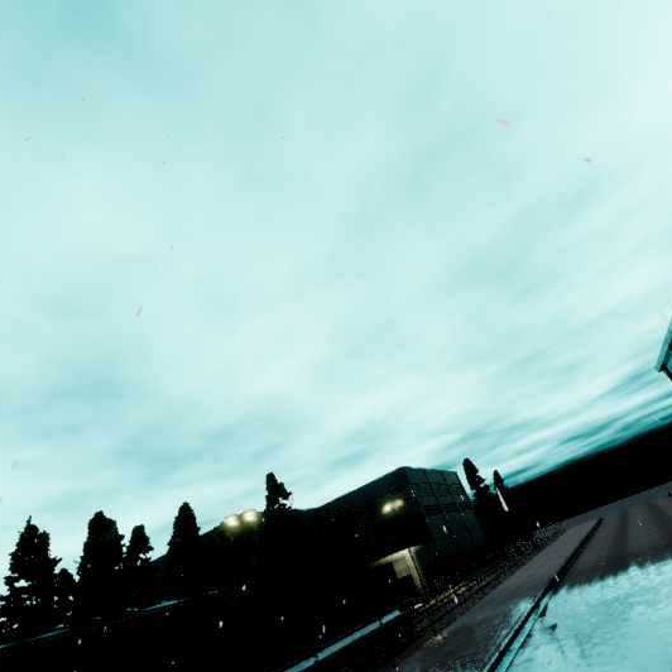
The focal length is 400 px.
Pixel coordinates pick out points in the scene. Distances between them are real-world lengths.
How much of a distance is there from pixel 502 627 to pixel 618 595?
16.9ft

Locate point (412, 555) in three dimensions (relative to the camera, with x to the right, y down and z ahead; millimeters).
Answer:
(8514, 24793, 45337)

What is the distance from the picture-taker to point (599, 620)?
49.7ft

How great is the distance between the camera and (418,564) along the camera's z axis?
45.3m

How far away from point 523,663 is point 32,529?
145 feet

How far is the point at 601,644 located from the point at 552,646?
84.4 inches

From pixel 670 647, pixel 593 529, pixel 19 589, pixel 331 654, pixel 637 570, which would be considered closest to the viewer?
pixel 670 647

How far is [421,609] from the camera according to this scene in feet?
119

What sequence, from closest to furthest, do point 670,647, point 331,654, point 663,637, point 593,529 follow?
point 670,647 < point 663,637 < point 331,654 < point 593,529

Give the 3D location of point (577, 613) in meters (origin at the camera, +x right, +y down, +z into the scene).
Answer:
(10.24, 11.81, 17.25)

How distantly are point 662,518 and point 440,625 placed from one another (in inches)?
1156

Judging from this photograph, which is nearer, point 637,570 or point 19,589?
point 637,570

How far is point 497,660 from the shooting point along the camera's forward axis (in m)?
14.1

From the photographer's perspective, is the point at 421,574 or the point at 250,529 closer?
the point at 250,529

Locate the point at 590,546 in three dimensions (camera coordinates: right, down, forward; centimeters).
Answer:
(2433, 2026, 3913)

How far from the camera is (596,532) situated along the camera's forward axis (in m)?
51.0

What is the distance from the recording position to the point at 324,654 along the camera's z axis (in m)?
17.1

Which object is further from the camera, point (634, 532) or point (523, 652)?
point (634, 532)

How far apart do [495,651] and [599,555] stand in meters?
22.5

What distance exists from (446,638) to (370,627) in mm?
3847

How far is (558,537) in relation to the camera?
6539cm

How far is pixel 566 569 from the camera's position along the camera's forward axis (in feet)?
98.4

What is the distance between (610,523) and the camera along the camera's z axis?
5640cm
